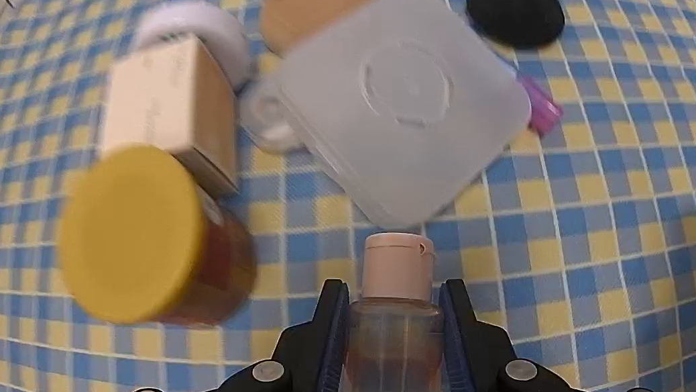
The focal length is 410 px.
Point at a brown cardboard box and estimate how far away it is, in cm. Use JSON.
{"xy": [170, 97], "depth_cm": 13.2}
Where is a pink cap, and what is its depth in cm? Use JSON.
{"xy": [397, 261], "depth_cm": 11.5}
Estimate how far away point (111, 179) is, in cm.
11.1
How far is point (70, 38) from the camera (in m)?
0.21
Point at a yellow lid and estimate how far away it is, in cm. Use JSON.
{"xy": [129, 237], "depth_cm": 10.5}
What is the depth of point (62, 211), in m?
0.17
